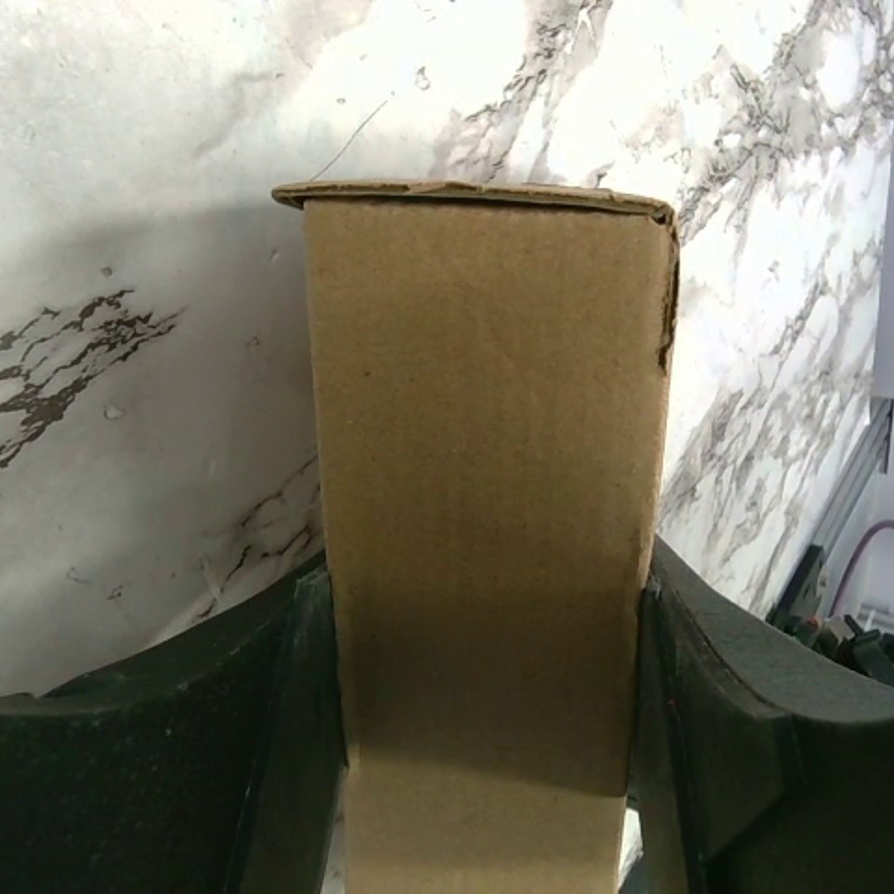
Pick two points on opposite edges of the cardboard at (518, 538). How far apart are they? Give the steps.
Actual size: about 4.9 cm
Endpoints: (326, 538), (652, 538)
Size in the image = 652 - 326 = 326 px
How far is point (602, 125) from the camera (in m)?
0.228
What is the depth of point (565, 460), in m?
0.105
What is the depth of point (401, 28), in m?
0.158
